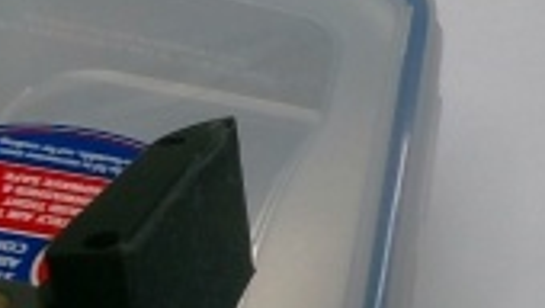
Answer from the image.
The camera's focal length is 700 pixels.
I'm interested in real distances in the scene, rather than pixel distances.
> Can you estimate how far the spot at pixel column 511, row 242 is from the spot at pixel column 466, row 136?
~4.0 cm
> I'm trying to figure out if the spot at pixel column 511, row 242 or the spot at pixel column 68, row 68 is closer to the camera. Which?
The closer one is the spot at pixel column 511, row 242.
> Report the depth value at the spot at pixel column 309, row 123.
Its depth is about 22.6 cm.
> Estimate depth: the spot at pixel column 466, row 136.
The spot at pixel column 466, row 136 sits about 22.2 cm away.
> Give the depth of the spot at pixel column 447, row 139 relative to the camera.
Roughly 22.2 cm from the viewpoint.
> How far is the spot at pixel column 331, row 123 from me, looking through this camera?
About 22.6 cm.
